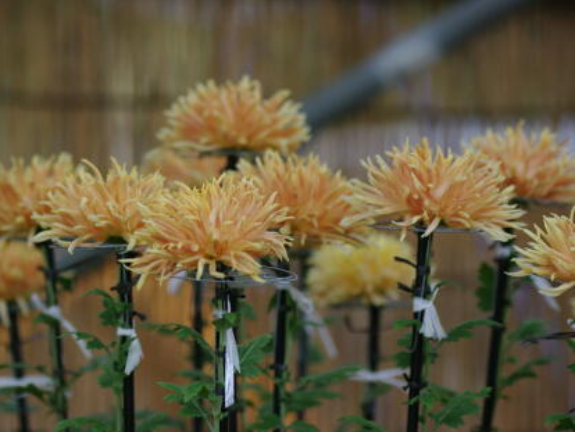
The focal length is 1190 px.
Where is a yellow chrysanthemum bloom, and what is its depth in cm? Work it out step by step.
Pixel: (438, 192)
Edges: (353, 181), (522, 211)
Span in the image = sqrt((522 - 353)**2 + (211 - 181)**2) = 172 px
Physical span ~ 16.3 cm
Distance from the camera = focal length * physical span / span in the image = 1190 * 16.3 / 172 = 112.8 cm
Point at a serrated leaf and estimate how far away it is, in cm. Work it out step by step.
Pixel: (253, 356)
Edges: (243, 375), (265, 335)
Span in the image = sqrt((265 - 243)**2 + (375 - 335)**2) = 46 px
Physical span ~ 4.4 cm
Distance from the camera = focal length * physical span / span in the image = 1190 * 4.4 / 46 = 113.8 cm
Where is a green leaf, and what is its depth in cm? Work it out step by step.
Pixel: (459, 409)
Edges: (436, 422), (488, 389)
Span in the image = sqrt((488 - 436)**2 + (422 - 389)**2) = 62 px
Physical span ~ 6.1 cm
Distance from the camera = focal length * physical span / span in the image = 1190 * 6.1 / 62 = 117.1 cm
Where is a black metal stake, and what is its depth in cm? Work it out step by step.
Pixel: (54, 332)
Edges: (47, 242), (65, 429)
Span in the image = sqrt((65 - 47)**2 + (429 - 242)**2) = 188 px
Physical span ~ 21.4 cm
Distance from the camera = focal length * physical span / span in the image = 1190 * 21.4 / 188 = 135.5 cm
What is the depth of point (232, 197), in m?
1.076
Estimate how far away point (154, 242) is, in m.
1.073
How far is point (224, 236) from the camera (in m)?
1.061
